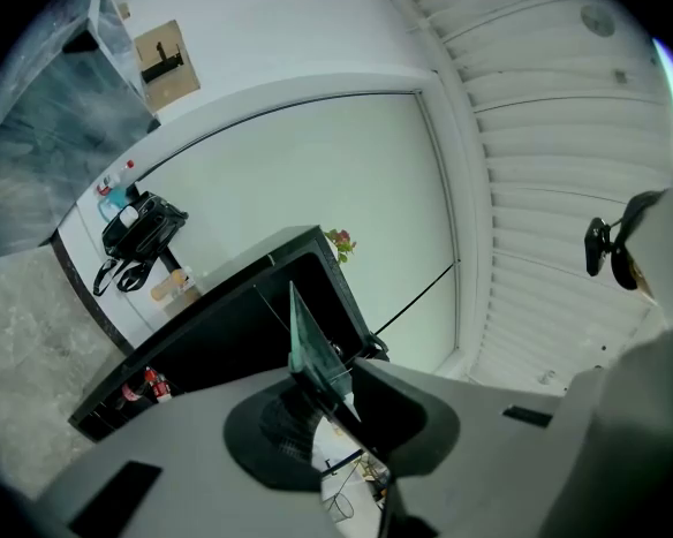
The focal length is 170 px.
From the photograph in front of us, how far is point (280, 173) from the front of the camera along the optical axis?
85.1cm

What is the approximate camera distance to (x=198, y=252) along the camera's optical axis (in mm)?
750

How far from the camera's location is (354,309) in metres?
0.411

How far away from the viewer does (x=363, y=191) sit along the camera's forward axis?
109.1cm

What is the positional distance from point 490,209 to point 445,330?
1.632 m

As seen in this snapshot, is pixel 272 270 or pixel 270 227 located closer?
pixel 272 270

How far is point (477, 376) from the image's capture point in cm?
254.8

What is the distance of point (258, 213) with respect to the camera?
0.848 metres

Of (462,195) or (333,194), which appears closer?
(333,194)

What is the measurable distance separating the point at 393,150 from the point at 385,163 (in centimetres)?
14.4

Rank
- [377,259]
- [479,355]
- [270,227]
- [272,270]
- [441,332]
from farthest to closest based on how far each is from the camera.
[479,355] > [441,332] > [377,259] > [270,227] > [272,270]

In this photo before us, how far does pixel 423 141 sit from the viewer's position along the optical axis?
1239 mm

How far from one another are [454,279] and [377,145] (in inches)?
68.18

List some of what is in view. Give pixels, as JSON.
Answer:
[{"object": "pane", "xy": [310, 348]}]

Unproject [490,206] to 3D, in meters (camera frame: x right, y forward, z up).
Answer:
(1.591, 1.417, 0.664)

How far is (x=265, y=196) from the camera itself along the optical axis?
0.844m

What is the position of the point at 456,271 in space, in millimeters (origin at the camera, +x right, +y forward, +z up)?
(1440, 1846, -16)

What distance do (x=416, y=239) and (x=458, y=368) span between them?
2.610m
